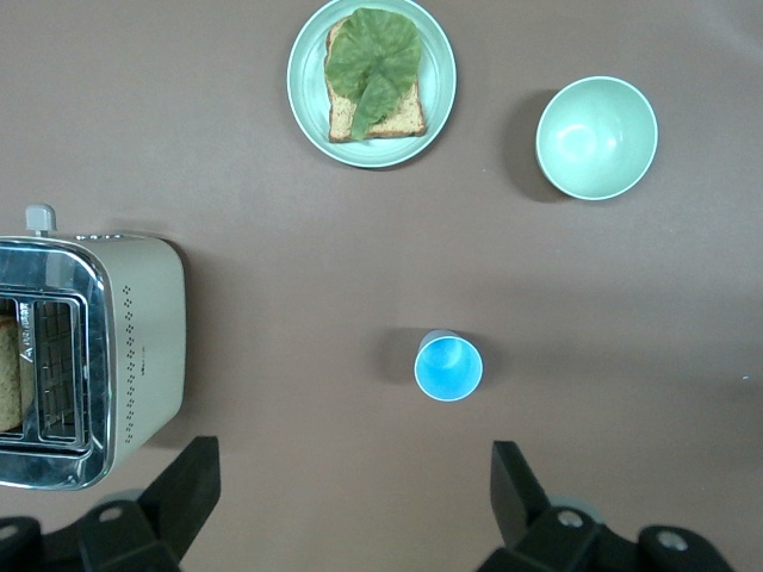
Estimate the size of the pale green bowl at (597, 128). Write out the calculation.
Physical size ≈ 13.5 cm
Edges: (597, 76), (597, 199)
Size in the image = 199 - 76 = 123 px
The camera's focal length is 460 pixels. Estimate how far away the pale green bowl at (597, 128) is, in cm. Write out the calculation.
Distance = focal length * physical size / size in the image = 460 * 13.5 / 123 = 50.5 cm
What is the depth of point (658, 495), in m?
0.631
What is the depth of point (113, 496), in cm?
64.9
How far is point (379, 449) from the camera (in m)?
0.630
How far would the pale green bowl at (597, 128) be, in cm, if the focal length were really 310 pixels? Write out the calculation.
Distance = focal length * physical size / size in the image = 310 * 13.5 / 123 = 34.0 cm
